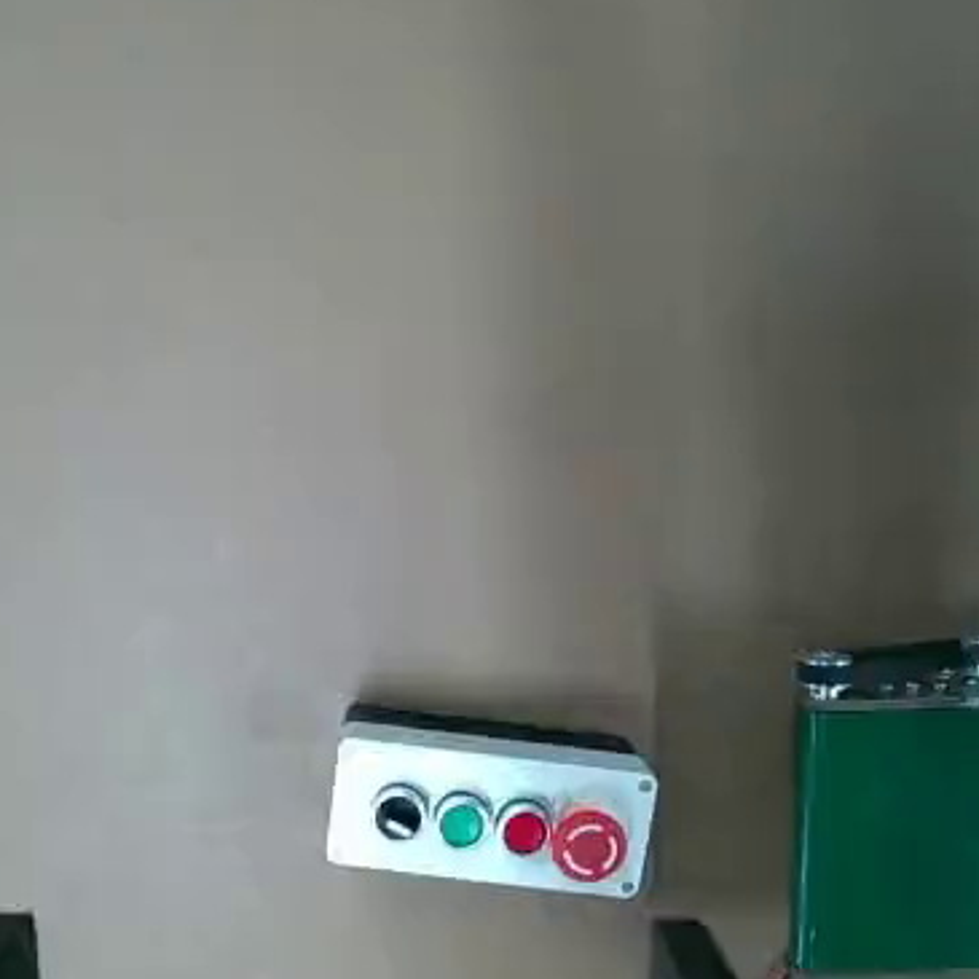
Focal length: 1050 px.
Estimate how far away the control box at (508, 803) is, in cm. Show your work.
Real span ≈ 16.8 cm
Edge pixels: (337, 782), (651, 822)
Span in pixels = √((651 − 337)² + (822 − 782)²) = 317 px
Distance from the camera = focal length × real span / span in pixels = 1050 × 16.8 / 317 = 55.6 cm
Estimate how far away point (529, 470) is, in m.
0.589
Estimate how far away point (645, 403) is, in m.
0.583
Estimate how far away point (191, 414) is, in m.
0.581
